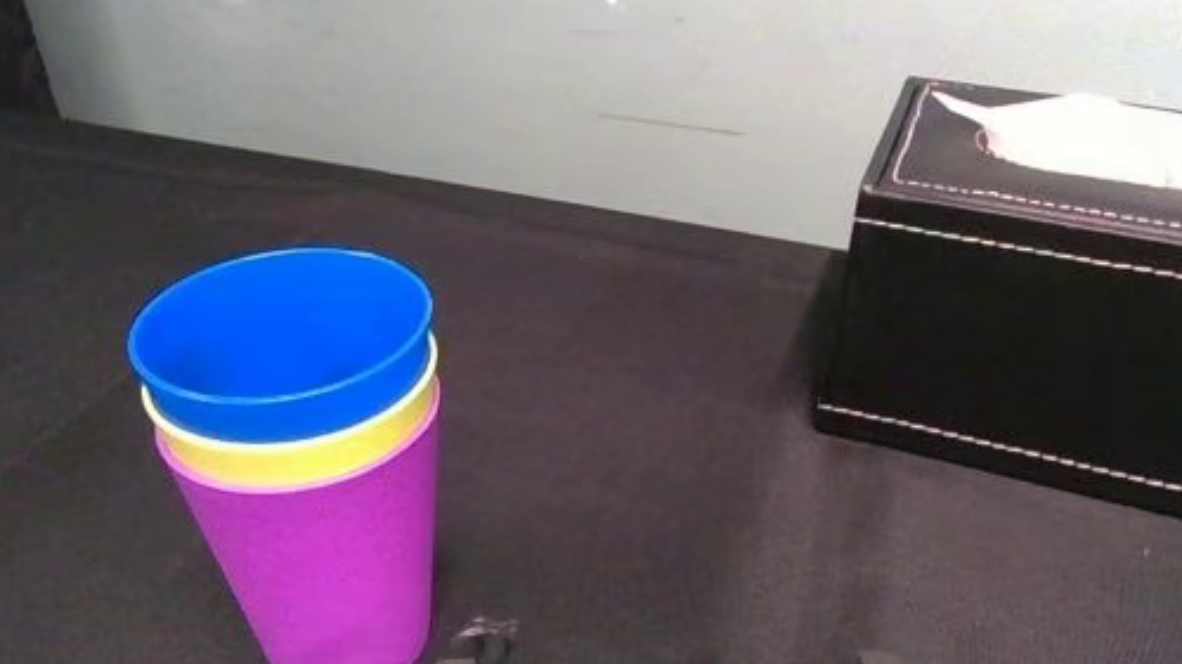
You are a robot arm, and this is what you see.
the blue plastic cup near (291, 343) width (real):
5.9 centimetres.
further back: the yellow-green cup near (322, 457) or the blue plastic cup near (291, 343):
The blue plastic cup.
3D distance between the yellow-green cup near (322, 457) and the blue plastic cup near (291, 343):
5.2 centimetres.
the purple cup near (322, 561) distance from lens:
20.5 centimetres.
